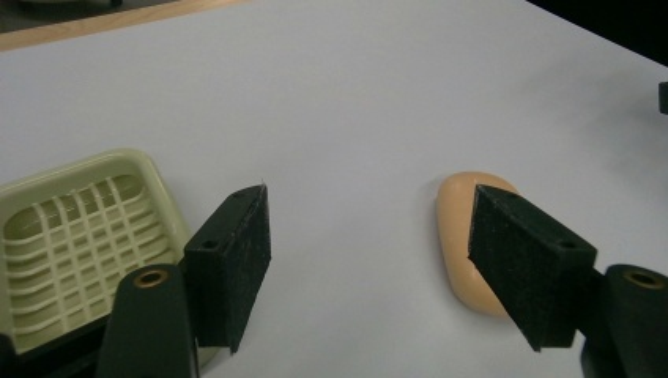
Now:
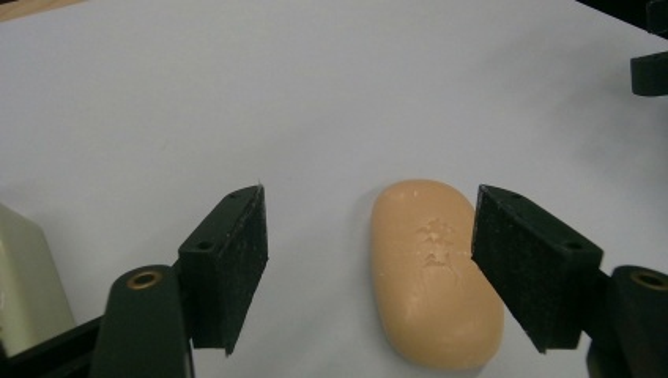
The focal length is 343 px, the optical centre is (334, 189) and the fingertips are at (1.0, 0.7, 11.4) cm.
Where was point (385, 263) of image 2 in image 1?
[453, 231]
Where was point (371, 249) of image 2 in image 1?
[438, 222]
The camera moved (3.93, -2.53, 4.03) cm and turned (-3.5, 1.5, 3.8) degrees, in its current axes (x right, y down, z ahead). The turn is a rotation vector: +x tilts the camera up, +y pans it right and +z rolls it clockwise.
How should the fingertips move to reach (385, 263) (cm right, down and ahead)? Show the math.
Match in image 1: (453, 231)
Lens distortion: small
Without the rotation = (453, 231) rotated by (3.5, -1.5, -3.8) degrees = (444, 202)
Disparity in y = 202 - 263 = -61 px
Pixels from centre = 202 - 189 = 13 px
Depth = (focal length * move down - pixels from centre * move ahead) / disparity = (343 * (-2.53) - 13 * 4.03) / (-61) = (-867.79 - 52.39) / (-61) = -920.18 / (-61) = 15.1 cm
Right of the camera = (x - centre x) * depth / focal length = (385 - 334) * 15.1 / 343 = 2.2 cm
Down from the camera = (y - centre y) * depth / focal length = (263 - 189) * 15.1 / 343 = 3.3 cm
Offset = (right, down, depth) - fingertips = (2.2, 3.3, 15.1) - (1.0, 0.7, 11.4) = (1.2, 2.6, 3.7) cm
Is that point where the fingertips would close? no
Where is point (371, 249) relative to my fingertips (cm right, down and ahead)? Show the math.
Match in image 1: (438, 222)
Lens distortion: small
Without the rotation = (438, 222) rotated by (3.5, -1.5, -3.8) degrees = (429, 194)
Disparity in x = 429 - 371 = 58 px
Pixels from centre = 429 - 334 = 95 px
Depth = (focal length * move right - pixels from centre * move ahead) / disparity = (343 * 3.93 - 95 * 4.03) / 58 = (1347.99 - 382.85) / 58 = 965.14 / 58 = 16.6 cm
Right of the camera = (x - centre x) * depth / focal length = (371 - 334) * 16.6 / 343 = 1.8 cm
Down from the camera = (y - centre y) * depth / focal length = (249 - 189) * 16.6 / 343 = 2.9 cm
Offset = (right, down, depth) - fingertips = (1.8, 2.9, 16.6) - (1.0, 0.7, 11.4) = (0.8, 2.2, 5.2) cm
Is that point where the fingertips would close? no
